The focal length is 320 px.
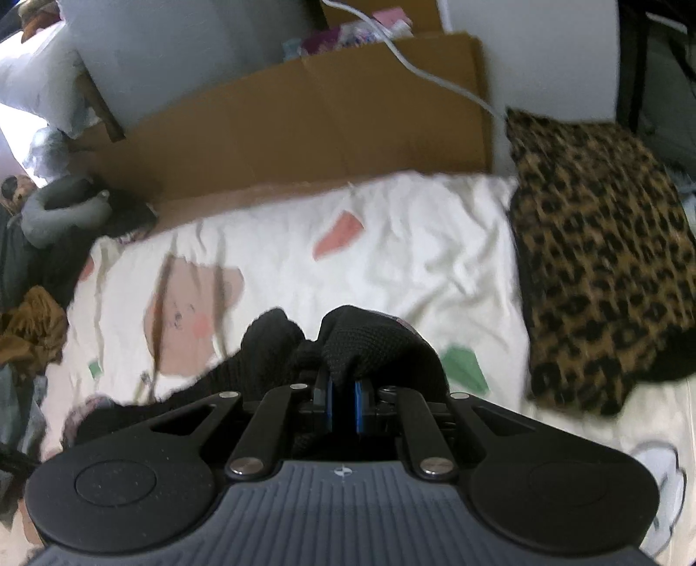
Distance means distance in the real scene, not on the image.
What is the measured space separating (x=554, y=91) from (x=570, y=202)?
0.198 metres

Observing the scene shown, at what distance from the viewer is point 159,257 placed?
0.507 m

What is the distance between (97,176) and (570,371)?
1051mm

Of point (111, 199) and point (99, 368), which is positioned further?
point (111, 199)

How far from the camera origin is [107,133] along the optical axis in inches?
21.80

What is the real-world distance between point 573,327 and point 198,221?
0.586 m

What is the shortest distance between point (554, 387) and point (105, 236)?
83.1 centimetres

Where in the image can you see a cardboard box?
(313, 131)

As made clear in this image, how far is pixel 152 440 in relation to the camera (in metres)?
0.058

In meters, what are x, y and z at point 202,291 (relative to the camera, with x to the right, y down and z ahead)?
(-0.197, -0.005, 0.419)

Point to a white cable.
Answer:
(447, 84)

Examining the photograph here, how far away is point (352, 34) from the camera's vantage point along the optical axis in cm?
36.5

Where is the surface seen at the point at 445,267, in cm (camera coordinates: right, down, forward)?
(10.5, -2.9, 32.8)

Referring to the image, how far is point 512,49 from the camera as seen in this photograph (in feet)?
0.877

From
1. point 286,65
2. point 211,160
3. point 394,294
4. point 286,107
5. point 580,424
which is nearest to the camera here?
point 580,424

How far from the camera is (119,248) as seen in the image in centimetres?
57.6

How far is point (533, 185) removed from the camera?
0.831ft

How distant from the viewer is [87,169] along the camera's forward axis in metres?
0.635

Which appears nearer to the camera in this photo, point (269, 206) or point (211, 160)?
point (269, 206)

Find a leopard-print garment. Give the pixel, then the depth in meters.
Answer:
(600, 270), 0.202 meters
